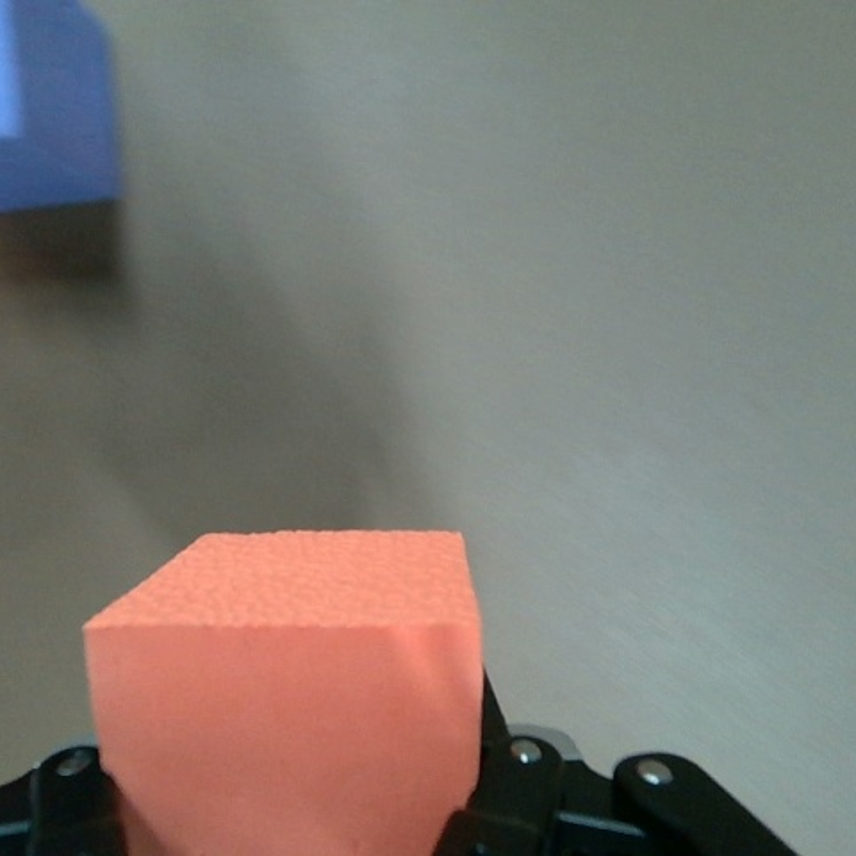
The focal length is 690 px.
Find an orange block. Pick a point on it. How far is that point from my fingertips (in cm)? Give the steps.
Where the fingertips would meet: pixel (328, 682), depth ≈ 16.4 cm
Orange block: pixel (288, 682), depth ≈ 9.8 cm
Forward = object depth - fingertip depth = 9.8 - 16.4 = -6.6 cm
Right of the fingertips ≈ -0.1 cm
Down from the fingertips ≈ -2.4 cm
Distance = √(forward² + right² + down²) = √((-6.6)² + (-0.1)² + (-2.4)²) = 7.0 cm
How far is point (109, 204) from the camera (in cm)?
23.9
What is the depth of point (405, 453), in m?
0.23
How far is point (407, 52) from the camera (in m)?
0.23
